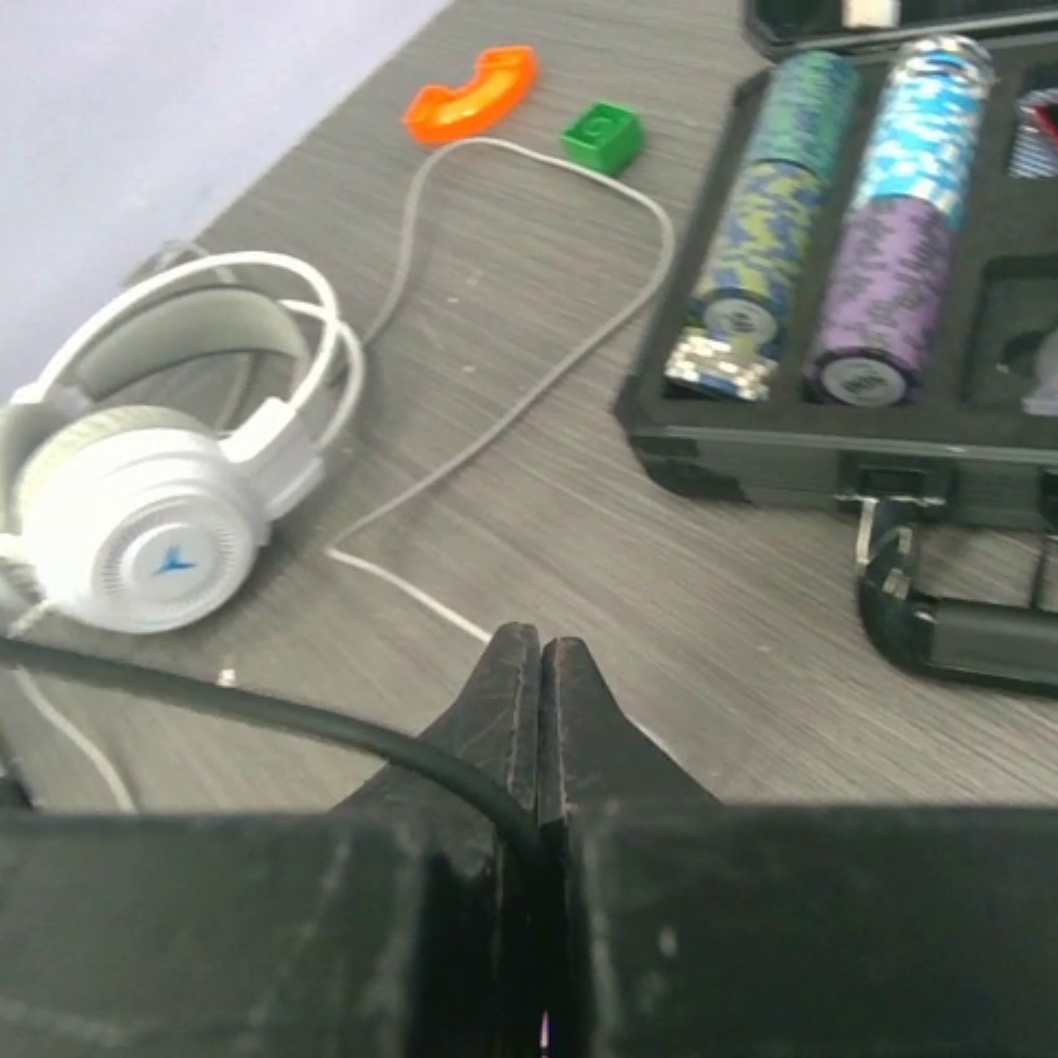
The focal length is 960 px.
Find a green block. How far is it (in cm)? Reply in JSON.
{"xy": [600, 142], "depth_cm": 50.5}
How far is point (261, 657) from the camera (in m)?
0.428
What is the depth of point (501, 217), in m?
0.534
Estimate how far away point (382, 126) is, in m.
0.632
